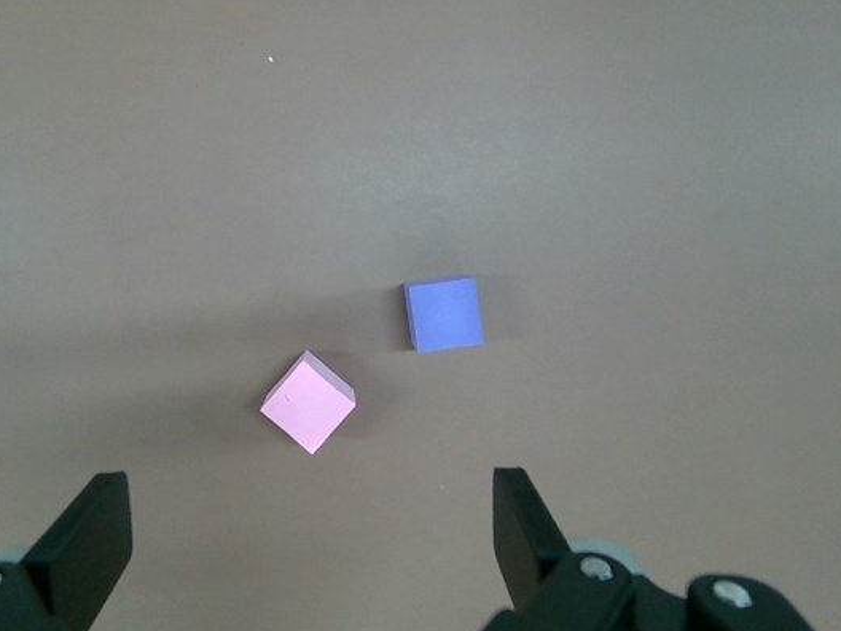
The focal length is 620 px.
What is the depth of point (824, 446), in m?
0.613
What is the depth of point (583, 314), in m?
0.607
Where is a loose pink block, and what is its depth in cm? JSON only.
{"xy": [309, 402], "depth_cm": 54.7}
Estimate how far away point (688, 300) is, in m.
0.608
